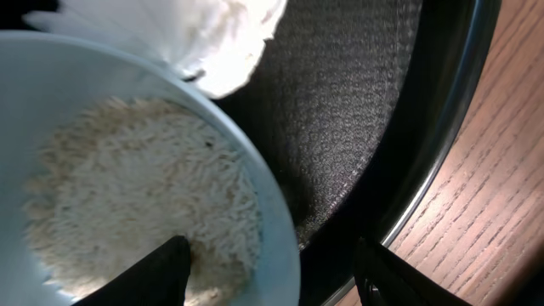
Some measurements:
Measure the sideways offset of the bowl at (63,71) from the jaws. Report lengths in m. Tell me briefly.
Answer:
Just about 0.059 metres to the left.
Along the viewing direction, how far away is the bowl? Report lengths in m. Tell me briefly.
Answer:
Around 0.078 metres.
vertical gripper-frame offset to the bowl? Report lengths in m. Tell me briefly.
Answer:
Just 0.059 metres up.
